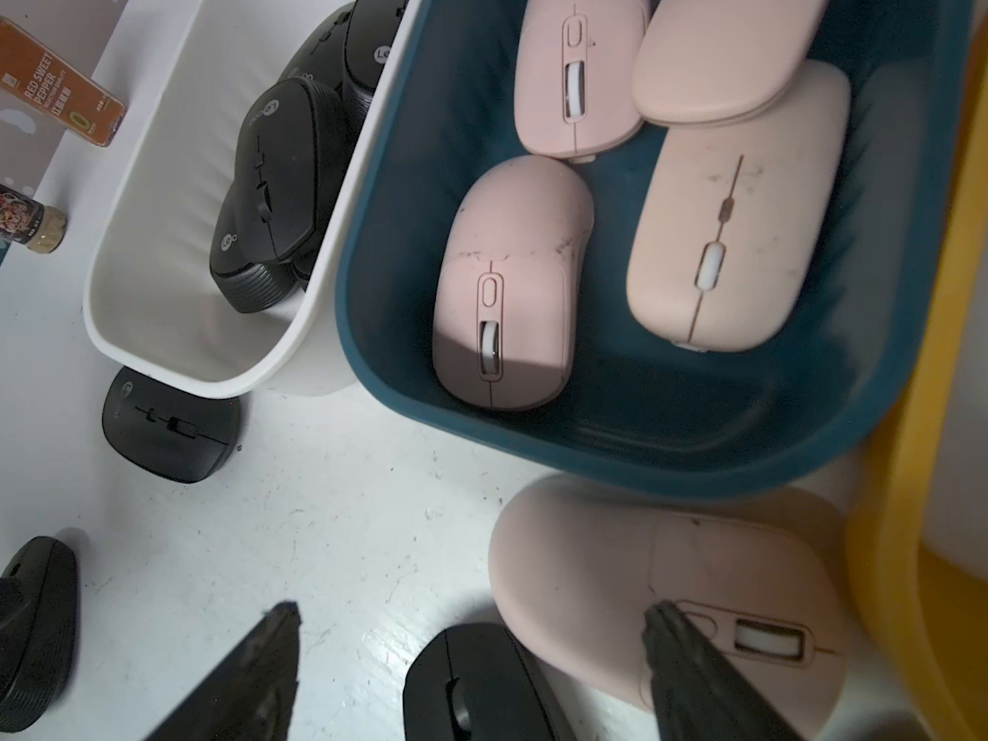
<question>how far is the black mouse near column 487, row 722 off the gripper line vertically in the hand cam</question>
<answer>down 7.8 cm</answer>
<question>Distance of the blue bin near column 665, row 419 from the gripper fingertips?</question>
<answer>10.7 cm</answer>
<question>If I wanted my jaws lined up with the white storage box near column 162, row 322, how far would I slide sideways?</question>
<answer>left 17.7 cm</answer>
<question>How far is it, along the gripper's heading, from the fingertips to the white storage box?</question>
<answer>17.4 cm</answer>
